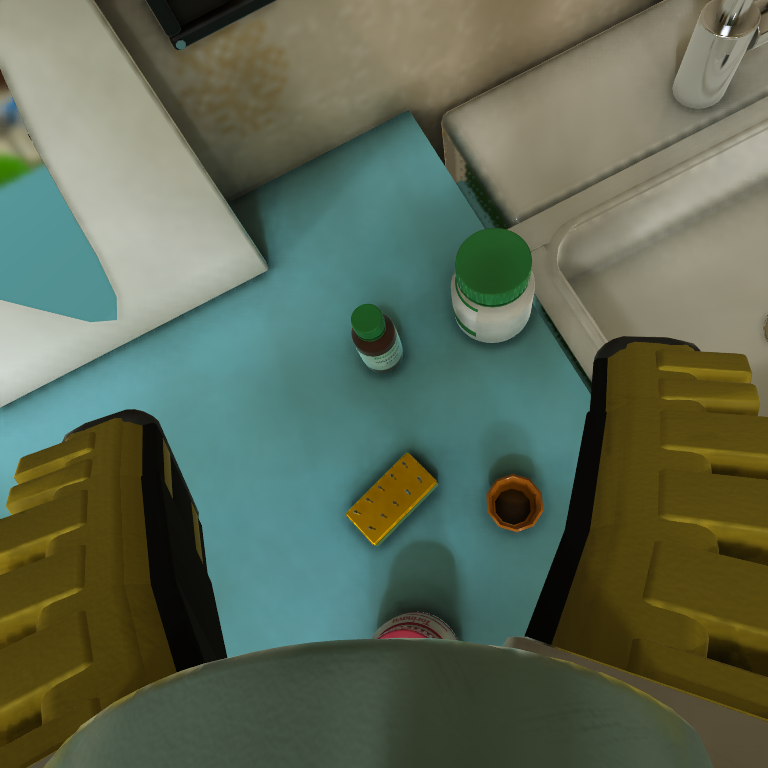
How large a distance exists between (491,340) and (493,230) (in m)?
0.082

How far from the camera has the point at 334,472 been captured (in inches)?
16.85

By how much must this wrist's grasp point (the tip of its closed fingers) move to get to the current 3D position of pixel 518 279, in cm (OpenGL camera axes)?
(8.3, 7.9, -25.1)

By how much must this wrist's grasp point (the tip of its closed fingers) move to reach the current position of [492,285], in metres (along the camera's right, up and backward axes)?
(0.068, 0.076, -0.252)

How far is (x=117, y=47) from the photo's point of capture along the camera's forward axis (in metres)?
0.311

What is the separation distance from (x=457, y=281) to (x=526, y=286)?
0.044 meters

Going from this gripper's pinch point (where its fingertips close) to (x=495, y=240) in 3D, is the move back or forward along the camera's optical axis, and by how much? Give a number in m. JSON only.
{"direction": "forward", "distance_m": 0.261}

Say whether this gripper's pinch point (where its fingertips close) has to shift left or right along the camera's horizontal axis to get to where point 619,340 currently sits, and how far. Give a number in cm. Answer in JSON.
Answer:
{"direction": "right", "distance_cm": 4.3}

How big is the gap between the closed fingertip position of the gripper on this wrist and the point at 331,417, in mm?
325

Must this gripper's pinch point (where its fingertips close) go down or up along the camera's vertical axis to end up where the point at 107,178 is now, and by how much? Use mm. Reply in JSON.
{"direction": "up", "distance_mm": 140}

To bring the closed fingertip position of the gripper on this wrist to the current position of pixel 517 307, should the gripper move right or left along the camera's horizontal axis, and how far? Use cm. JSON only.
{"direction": "right", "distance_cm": 8.8}

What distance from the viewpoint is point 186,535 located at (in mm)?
105

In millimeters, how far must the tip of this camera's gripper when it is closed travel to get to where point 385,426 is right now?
315

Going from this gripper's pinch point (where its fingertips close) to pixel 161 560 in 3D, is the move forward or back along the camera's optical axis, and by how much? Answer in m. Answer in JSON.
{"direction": "back", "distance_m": 0.035}

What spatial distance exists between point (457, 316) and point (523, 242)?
7.3 cm

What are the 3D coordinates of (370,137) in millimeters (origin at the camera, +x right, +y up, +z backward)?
(-11, 209, -508)

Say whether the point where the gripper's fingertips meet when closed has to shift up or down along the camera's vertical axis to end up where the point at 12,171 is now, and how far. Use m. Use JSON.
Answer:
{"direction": "up", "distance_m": 0.135}

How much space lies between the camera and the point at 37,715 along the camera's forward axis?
0.066 meters

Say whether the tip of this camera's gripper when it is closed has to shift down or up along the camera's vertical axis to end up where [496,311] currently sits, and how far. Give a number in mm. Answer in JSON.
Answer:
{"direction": "up", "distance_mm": 62}

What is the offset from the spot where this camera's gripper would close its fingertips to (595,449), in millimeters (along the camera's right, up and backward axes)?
(32, 5, 30)
